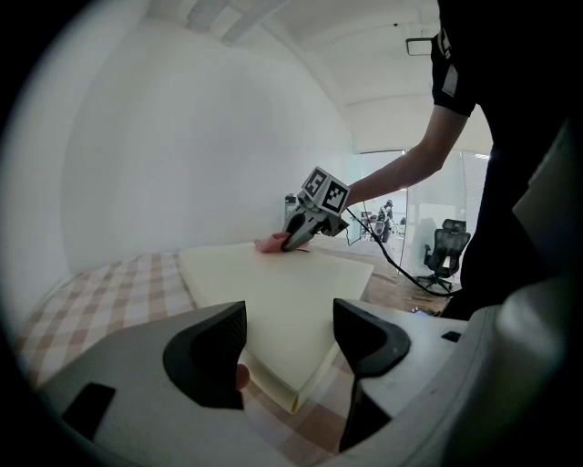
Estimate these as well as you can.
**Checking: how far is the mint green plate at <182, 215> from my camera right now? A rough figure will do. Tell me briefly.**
I can't tell, because I don't see any mint green plate.

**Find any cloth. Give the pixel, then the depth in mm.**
<271, 243>, 301 mm

